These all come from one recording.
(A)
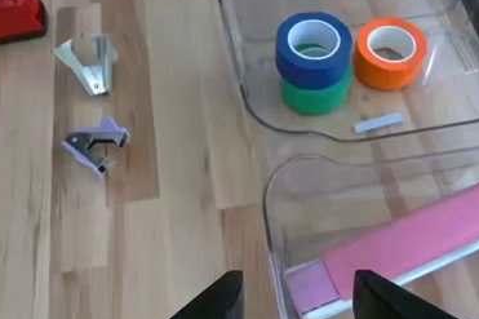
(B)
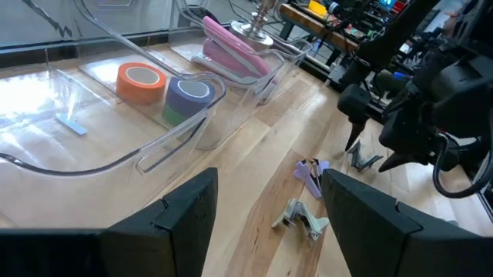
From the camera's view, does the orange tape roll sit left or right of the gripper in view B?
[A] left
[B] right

[A]

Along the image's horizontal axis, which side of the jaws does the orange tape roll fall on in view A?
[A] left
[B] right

[B]

